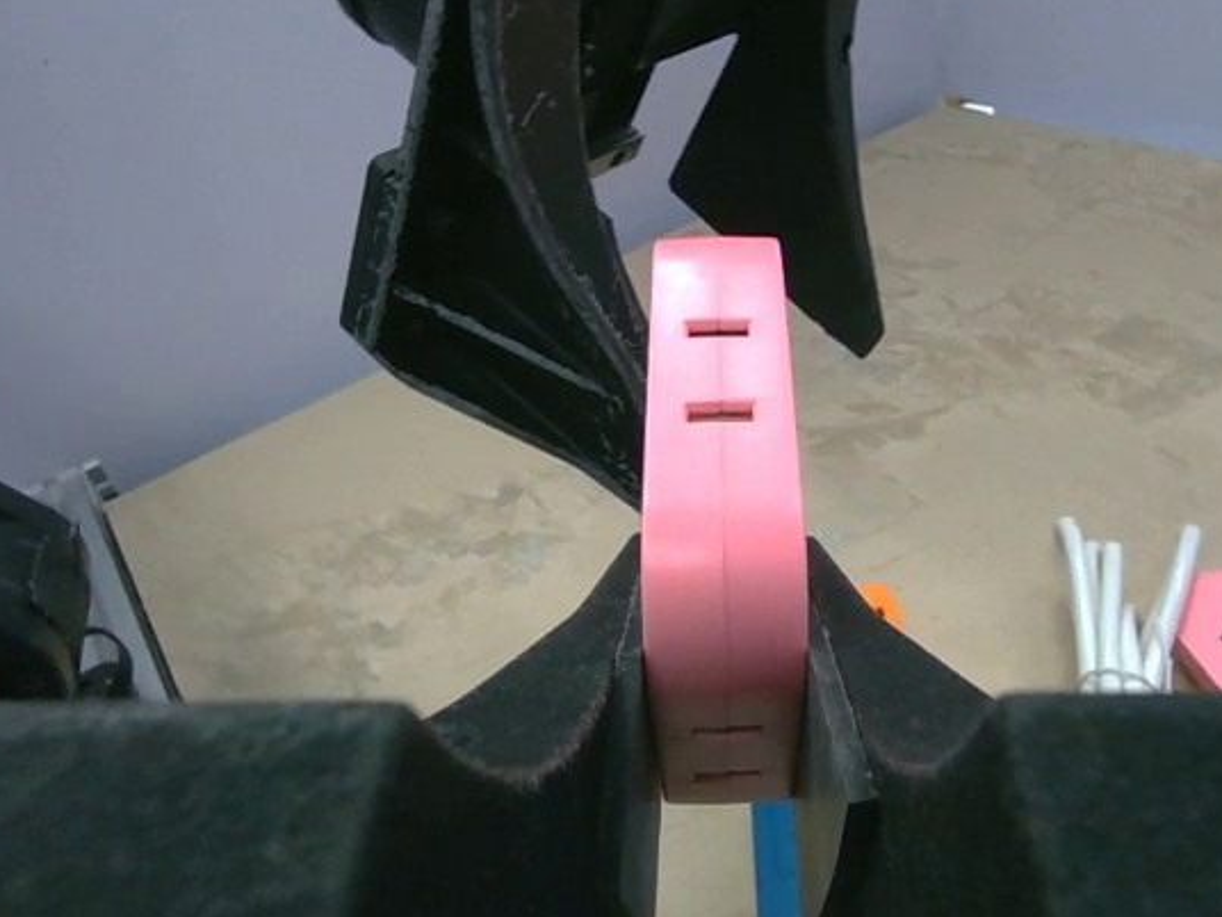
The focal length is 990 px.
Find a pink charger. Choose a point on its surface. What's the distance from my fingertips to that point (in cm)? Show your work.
Where the fingertips would meet: at (728, 567), depth ≈ 14.8 cm
Pink charger: at (726, 571), depth ≈ 9.6 cm
Forward = object depth − fingertip depth = 9.6 − 14.8 = -5.2 cm
Right of the fingertips ≈ 0.0 cm
Down from the fingertips ≈ -0.9 cm
Distance = √(forward² + right² + down²) = √((-5.2)² + 0.0² + (-0.9)²) = 5.3 cm
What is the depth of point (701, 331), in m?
0.12
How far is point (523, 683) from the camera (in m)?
0.08
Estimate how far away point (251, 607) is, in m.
0.45
